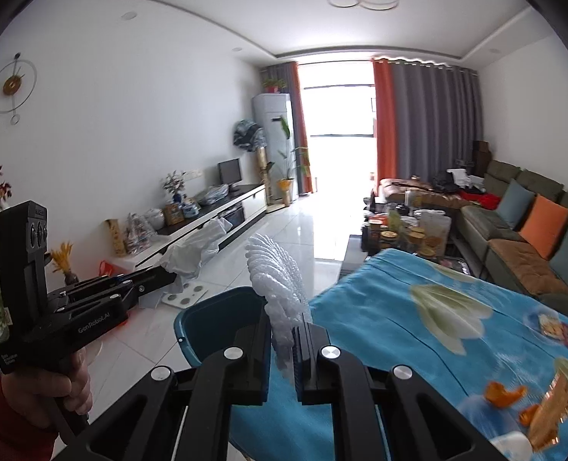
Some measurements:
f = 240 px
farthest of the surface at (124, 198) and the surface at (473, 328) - the surface at (124, 198)
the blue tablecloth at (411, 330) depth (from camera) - 0.274 m
